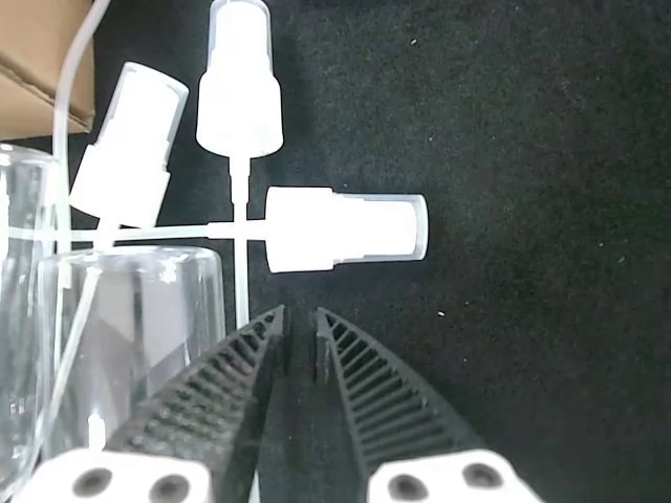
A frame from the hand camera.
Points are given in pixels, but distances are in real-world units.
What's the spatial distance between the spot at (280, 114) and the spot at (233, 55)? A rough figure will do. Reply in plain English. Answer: The distance from the spot at (280, 114) to the spot at (233, 55) is 22 millimetres.
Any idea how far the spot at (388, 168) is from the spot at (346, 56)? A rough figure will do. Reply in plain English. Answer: A string stretched from the spot at (388, 168) to the spot at (346, 56) would measure 41 millimetres.
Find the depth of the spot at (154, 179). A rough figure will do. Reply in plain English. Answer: The distance from the camera to the spot at (154, 179) comes out to 146 millimetres.
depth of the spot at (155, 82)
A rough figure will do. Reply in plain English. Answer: From the viewpoint of this photo, the spot at (155, 82) is 144 millimetres away.
